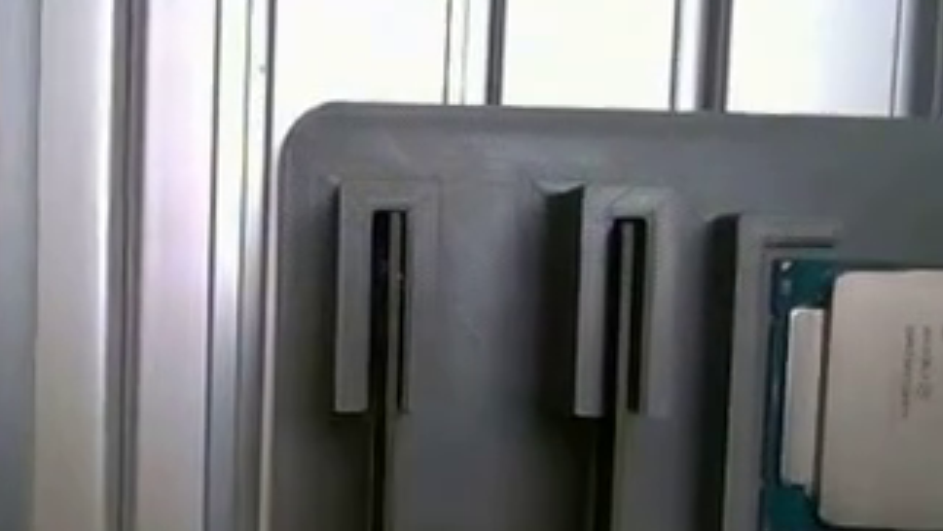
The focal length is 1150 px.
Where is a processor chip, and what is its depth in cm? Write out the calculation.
Position in the image: (938, 430)
Opposite edges: (934, 530), (940, 271)
Apparent size = sqrt((940 - 934)**2 + (530 - 271)**2) = 259 px
Real size ~ 4.2 cm
Distance from the camera = focal length * real size / apparent size = 1150 * 4.2 / 259 = 18.6 cm
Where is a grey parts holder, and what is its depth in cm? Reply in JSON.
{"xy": [509, 427], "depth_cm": 19.5}
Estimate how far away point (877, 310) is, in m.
0.182
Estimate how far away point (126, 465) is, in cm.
20.5
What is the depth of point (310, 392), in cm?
19.6
